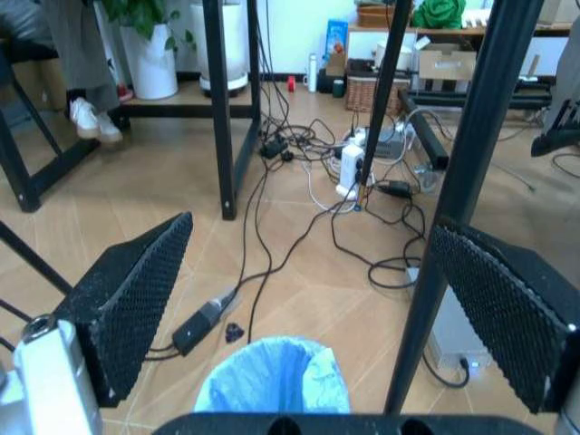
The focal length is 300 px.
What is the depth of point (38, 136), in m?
1.801
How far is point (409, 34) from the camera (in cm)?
210.0
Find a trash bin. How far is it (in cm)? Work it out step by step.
Location: (278, 373)
Edges: (209, 375), (341, 375)
Apparent size = 341 - 209 = 132 px
Physical size ≈ 20.1 cm
Depth = focal length * physical size / apparent size = 300 * 20.1 / 132 = 45.7 cm
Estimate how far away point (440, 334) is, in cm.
76.1
